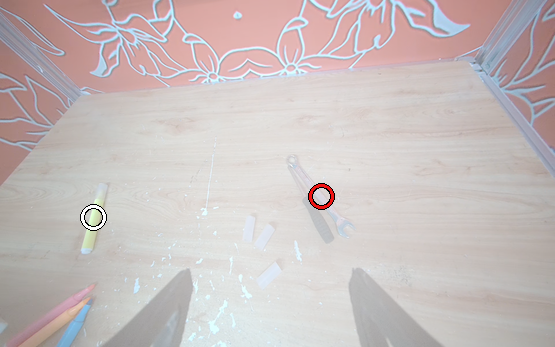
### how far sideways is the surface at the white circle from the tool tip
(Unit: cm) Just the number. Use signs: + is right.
-33.7

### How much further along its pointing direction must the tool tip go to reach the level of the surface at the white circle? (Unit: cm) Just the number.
23.4

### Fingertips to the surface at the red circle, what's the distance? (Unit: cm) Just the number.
24.7

